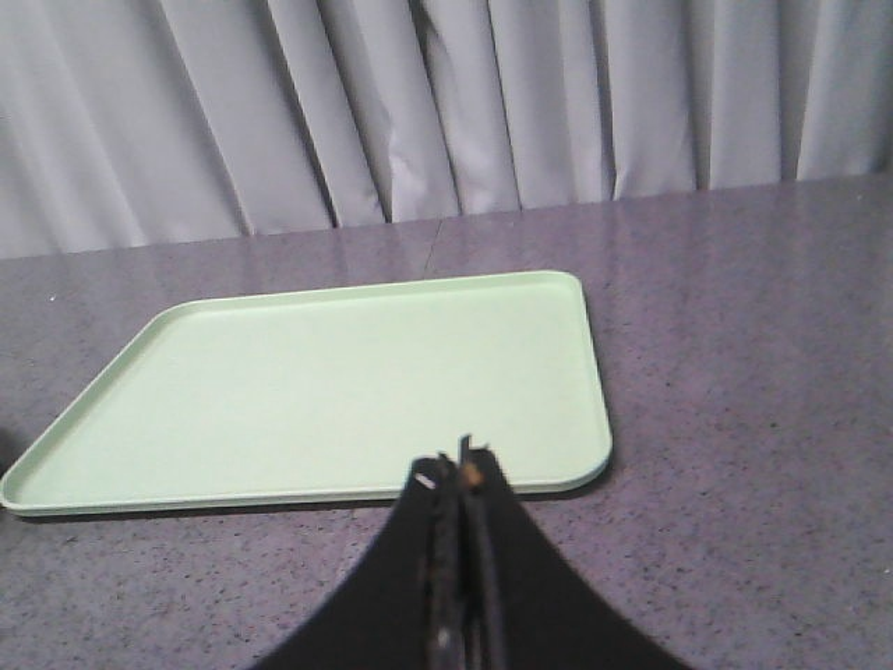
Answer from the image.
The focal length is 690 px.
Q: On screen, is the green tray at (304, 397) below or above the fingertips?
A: above
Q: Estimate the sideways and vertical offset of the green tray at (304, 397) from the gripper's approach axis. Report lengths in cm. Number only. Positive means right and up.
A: -10.2, -15.0
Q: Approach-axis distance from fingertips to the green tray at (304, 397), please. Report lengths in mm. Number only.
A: 334
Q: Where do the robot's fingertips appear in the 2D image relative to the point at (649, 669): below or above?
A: above
